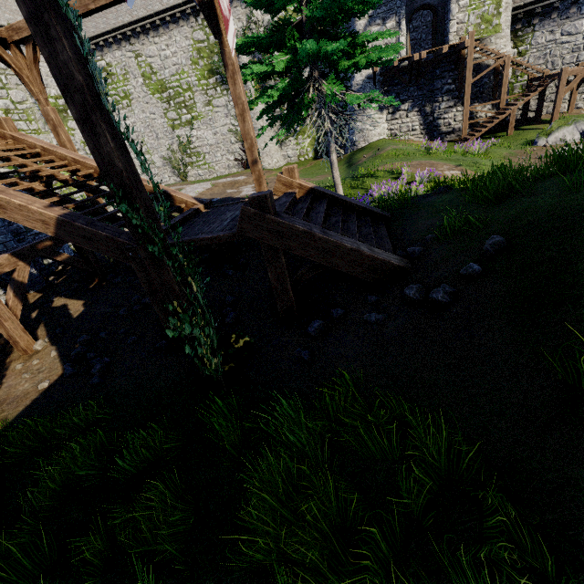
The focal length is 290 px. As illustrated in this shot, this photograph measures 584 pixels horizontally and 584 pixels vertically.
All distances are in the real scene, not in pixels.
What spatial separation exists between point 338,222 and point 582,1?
2924 cm

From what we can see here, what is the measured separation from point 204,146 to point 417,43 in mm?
22329

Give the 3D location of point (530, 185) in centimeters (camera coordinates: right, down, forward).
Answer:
(424, -189, 519)

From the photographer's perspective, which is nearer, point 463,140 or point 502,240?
point 502,240

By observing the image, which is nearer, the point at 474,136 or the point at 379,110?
the point at 474,136

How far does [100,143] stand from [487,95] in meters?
28.0

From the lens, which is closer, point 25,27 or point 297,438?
point 297,438

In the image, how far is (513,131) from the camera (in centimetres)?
2048

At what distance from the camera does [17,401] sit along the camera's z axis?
6.53 metres

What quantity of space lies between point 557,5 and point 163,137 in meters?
33.4

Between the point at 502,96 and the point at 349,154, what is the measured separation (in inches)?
429

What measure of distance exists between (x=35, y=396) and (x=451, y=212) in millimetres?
9908

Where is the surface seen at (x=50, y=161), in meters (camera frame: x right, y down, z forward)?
(-6.91, -3.72, 8.36)

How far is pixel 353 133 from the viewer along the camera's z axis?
24.6 m

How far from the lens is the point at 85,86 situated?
3148 mm

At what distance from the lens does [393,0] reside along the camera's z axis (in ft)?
66.3

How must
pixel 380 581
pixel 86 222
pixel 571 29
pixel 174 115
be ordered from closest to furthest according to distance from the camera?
pixel 380 581 → pixel 86 222 → pixel 571 29 → pixel 174 115

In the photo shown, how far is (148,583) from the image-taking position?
310 cm

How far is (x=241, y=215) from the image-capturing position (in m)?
5.10

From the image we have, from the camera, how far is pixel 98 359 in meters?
7.08

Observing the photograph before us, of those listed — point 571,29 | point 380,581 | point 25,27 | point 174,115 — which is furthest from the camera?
point 174,115

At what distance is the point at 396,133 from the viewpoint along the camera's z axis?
24.1 metres

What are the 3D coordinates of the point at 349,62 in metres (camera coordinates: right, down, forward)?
(1.81, -7.29, 9.27)
